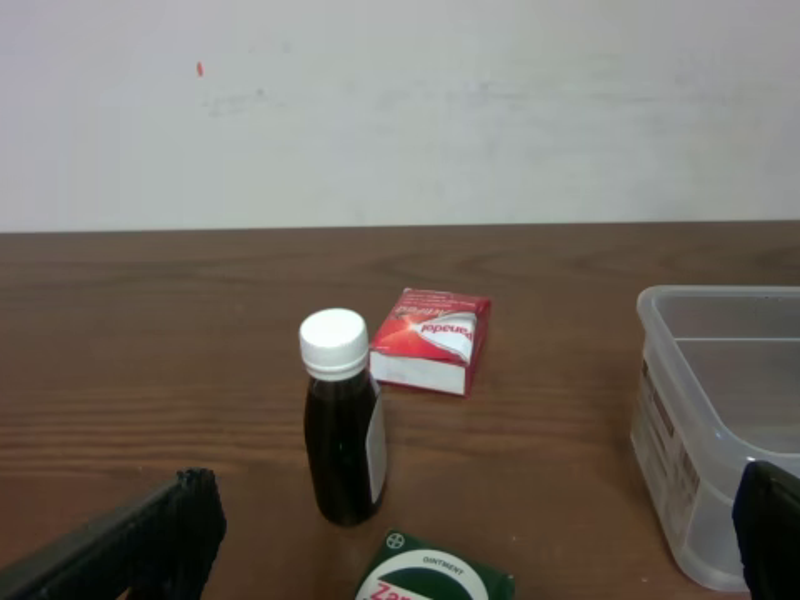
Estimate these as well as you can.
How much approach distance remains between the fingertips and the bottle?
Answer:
131 mm more.
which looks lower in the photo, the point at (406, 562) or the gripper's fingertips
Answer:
In the photo, the point at (406, 562) appears lower than the gripper's fingertips.
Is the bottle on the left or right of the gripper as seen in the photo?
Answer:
Confirmed: left.
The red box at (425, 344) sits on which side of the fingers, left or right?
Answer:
Left, as far as I can tell.
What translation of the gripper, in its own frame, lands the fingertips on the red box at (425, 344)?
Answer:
Shift 28 mm left, 115 mm down and 245 mm forward.
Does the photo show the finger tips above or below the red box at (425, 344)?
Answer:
In the photo, the finger tips are below the red box at (425, 344).
